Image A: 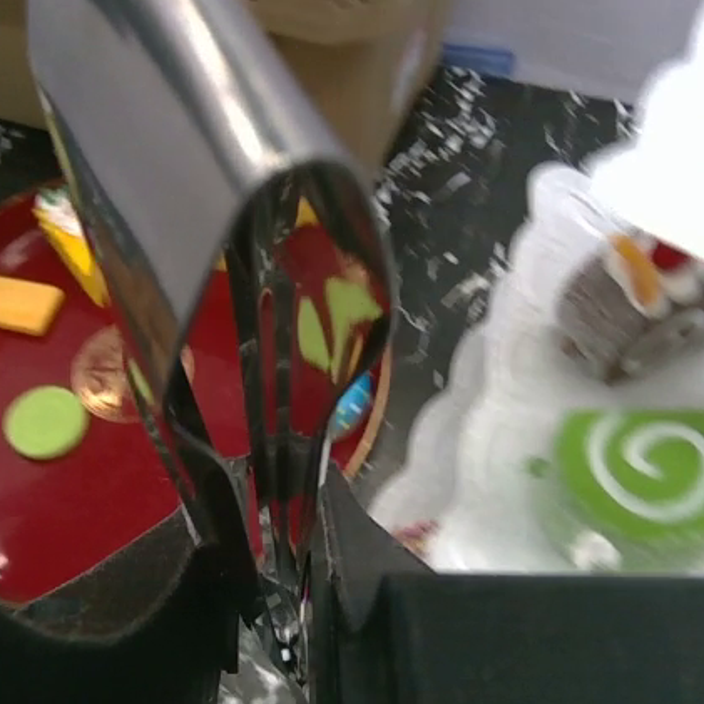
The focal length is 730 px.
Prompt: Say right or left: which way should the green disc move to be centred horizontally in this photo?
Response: right

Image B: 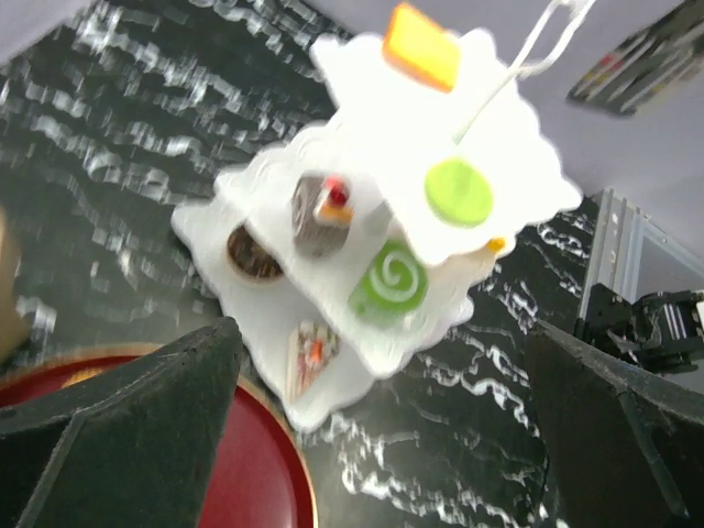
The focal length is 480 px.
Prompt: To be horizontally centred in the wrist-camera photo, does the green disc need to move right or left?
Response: left

